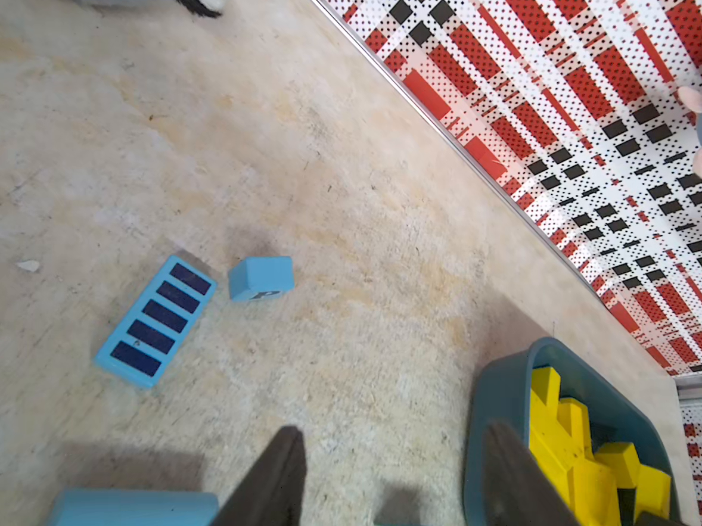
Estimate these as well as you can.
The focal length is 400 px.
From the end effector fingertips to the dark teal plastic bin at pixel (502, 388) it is 0.25 m.
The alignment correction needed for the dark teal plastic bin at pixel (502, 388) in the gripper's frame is 0.09 m right and 0.17 m down.
